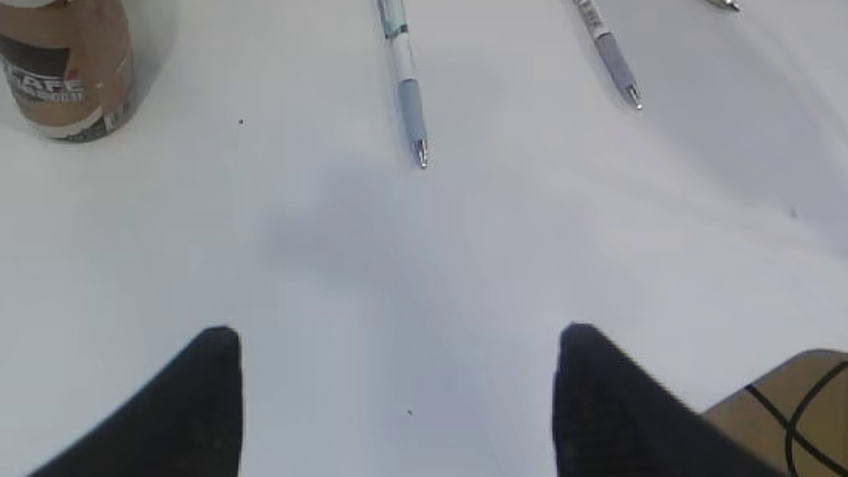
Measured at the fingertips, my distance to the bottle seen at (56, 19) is 25.2 centimeters.
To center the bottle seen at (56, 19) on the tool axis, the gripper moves 13.7 centimeters to the left and 2.2 centimeters up.
